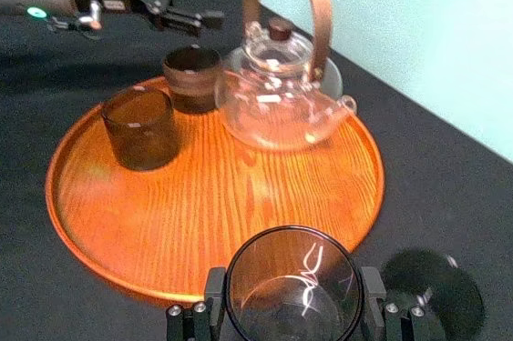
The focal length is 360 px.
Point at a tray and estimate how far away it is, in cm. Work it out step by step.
Pixel: (149, 230)
Edge pixels: (46, 201), (375, 216)
Size in pixels = sqrt((375 - 46)**2 + (216 - 201)**2) = 329 px
True size ~ 29.1 cm
Distance = focal length * true size / size in pixels = 360 * 29.1 / 329 = 31.8 cm
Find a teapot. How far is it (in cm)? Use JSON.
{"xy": [282, 102], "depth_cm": 35.5}
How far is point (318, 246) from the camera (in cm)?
19.3
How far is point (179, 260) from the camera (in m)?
0.292
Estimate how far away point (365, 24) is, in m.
0.531
